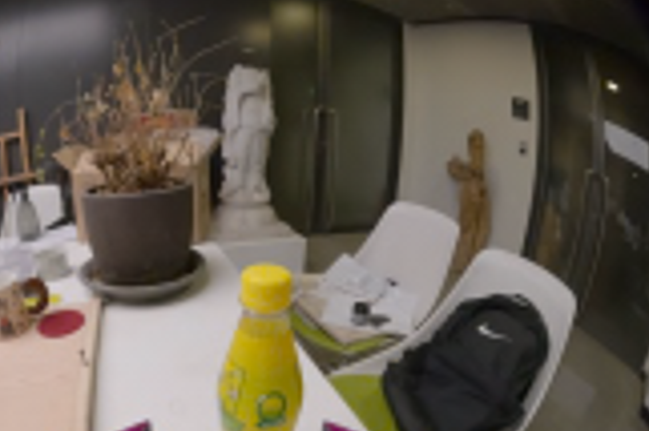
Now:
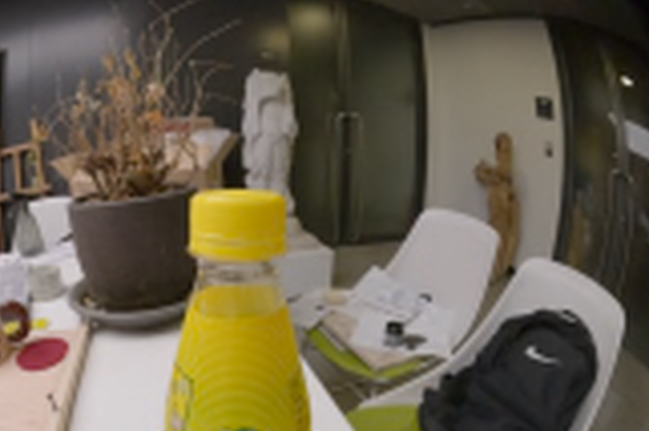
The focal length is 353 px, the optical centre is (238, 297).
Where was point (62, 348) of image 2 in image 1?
[78, 318]
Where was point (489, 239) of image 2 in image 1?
[450, 232]
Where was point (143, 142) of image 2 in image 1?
[150, 144]
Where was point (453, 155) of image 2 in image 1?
[427, 149]
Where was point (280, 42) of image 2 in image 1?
[262, 37]
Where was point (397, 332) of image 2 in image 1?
[363, 311]
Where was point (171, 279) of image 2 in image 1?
[171, 259]
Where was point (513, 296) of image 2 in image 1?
[469, 282]
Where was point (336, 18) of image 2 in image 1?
[319, 14]
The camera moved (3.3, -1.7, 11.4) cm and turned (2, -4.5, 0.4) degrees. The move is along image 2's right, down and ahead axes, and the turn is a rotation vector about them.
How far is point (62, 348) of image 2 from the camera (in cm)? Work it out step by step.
Same point in image 1: (78, 318)
Lens distortion: too large to triangulate
Depth: about 49.5 cm
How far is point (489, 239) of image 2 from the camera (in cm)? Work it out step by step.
Same point in image 1: (450, 232)
Lens distortion: too large to triangulate
Depth: about 89.1 cm
